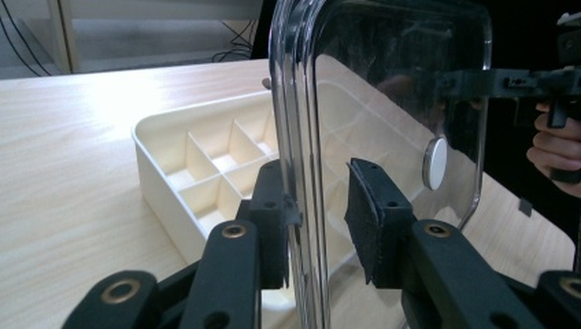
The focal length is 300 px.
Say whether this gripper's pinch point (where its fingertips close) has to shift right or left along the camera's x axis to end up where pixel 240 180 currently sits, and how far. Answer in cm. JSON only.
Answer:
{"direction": "left", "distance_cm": 6.1}

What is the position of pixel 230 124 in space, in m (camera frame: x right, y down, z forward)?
(-0.068, -0.046, 0.336)

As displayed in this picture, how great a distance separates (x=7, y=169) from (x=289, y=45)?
1.036ft

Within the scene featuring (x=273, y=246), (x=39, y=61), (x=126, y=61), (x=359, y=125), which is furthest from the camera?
(x=126, y=61)

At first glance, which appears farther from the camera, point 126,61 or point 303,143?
point 126,61

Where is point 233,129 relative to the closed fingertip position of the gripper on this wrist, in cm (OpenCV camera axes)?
(-7.5, -4.8, 22.6)

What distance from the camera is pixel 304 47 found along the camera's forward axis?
3.12 inches

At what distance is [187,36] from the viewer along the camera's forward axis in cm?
177.0

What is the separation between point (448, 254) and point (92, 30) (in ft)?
6.33

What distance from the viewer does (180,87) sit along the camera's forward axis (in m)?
0.43

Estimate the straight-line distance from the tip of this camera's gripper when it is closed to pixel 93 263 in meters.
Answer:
0.22

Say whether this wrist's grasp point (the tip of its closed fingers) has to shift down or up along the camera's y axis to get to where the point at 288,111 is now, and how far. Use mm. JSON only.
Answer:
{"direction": "up", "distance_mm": 22}

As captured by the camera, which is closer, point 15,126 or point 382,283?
point 382,283

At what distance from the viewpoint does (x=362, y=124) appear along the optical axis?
0.18m

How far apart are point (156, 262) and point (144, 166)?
81 millimetres

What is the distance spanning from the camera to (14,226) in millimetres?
234

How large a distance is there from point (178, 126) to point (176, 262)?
0.12 meters

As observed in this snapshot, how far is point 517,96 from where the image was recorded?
0.904 ft

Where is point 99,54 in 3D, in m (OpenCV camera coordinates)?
(-0.942, -0.545, 1.453)

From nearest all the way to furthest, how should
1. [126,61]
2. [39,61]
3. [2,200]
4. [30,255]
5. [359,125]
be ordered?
1. [359,125]
2. [30,255]
3. [2,200]
4. [39,61]
5. [126,61]

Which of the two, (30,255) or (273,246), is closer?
(273,246)

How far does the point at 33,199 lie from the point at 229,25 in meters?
1.92

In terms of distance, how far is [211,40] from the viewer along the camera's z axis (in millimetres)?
1843

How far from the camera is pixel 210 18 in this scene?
158.9cm

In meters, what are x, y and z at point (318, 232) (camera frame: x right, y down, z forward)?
(0.009, 0.021, 0.091)

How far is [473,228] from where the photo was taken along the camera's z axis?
42.9 centimetres

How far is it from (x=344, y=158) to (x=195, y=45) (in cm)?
186.3
